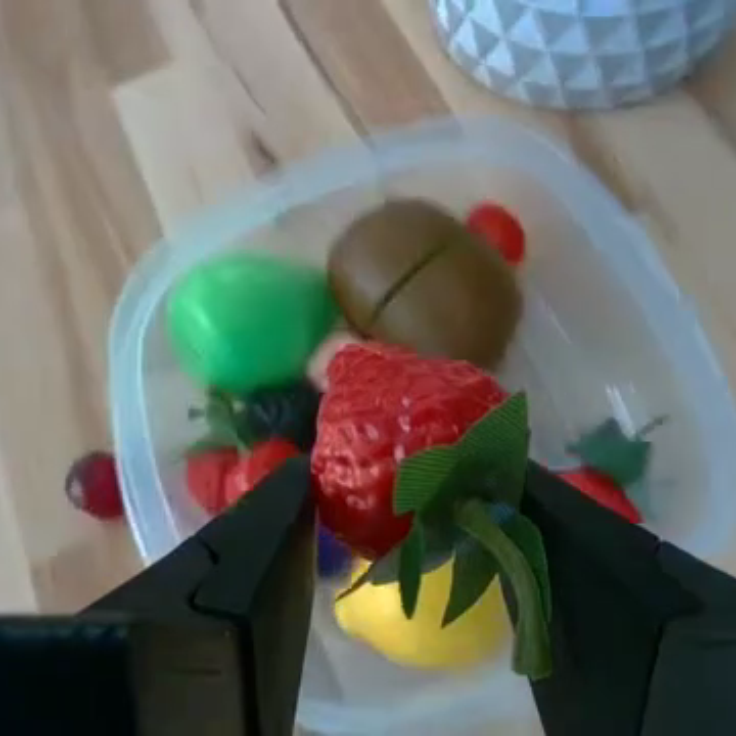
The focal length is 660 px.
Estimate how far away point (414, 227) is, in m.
0.205
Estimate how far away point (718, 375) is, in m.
0.227
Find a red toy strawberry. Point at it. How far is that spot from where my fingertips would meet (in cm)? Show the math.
Where the fingertips would meet: pixel (418, 490), depth: about 11.0 cm
Red toy strawberry: pixel (399, 444), depth: about 8.8 cm
Ahead = object depth - fingertip depth = 8.8 - 11.0 = -2.2 cm
Right of the fingertips: about -0.4 cm
Down from the fingertips: about -1.0 cm
Total distance = sqrt(ahead^2 + right^2 + down^2) = sqrt((-2.2)^2 + (-0.4)^2 + (-1.0)^2) = 2.4 cm
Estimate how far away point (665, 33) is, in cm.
23.3
